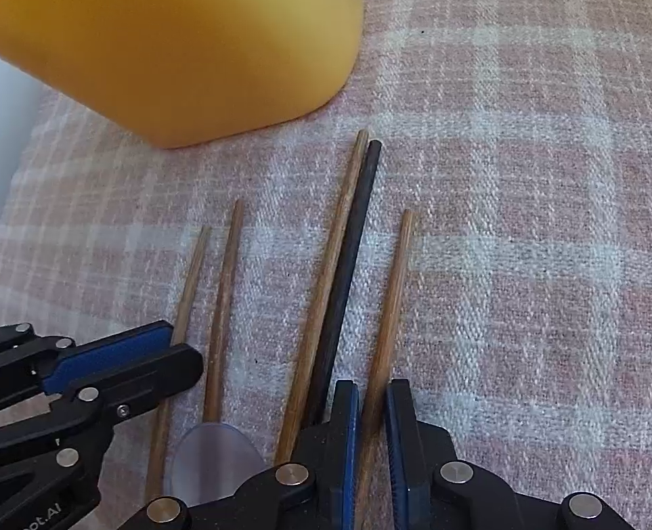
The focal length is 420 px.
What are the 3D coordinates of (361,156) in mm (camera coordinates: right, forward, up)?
(12, 145, 39)

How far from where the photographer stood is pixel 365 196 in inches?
5.51

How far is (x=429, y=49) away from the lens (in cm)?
15.0

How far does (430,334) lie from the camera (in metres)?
0.119

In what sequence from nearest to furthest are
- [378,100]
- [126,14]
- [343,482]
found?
1. [343,482]
2. [126,14]
3. [378,100]

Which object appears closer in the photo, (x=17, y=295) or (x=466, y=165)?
(x=466, y=165)

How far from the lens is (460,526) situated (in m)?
0.062

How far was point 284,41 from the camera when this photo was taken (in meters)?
0.126

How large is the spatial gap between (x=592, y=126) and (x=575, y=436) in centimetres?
10.0

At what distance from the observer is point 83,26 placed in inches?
3.96

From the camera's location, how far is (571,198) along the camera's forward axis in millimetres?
112

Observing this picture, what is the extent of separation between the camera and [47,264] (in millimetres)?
223

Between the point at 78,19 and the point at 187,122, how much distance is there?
0.074 meters

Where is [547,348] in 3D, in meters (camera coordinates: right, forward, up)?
(0.062, 0.104, -0.023)

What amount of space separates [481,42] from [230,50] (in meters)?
0.096

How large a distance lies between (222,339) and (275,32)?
0.356 feet

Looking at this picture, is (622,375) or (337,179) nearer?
(622,375)

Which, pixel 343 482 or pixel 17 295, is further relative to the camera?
pixel 17 295

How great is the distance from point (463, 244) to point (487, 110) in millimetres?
51

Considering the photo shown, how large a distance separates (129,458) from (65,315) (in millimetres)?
93

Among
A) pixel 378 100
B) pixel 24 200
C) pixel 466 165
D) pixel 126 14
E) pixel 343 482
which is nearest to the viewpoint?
pixel 343 482

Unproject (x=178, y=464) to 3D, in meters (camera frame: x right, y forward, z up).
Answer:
(-0.059, 0.142, -0.076)

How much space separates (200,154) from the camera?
184 mm
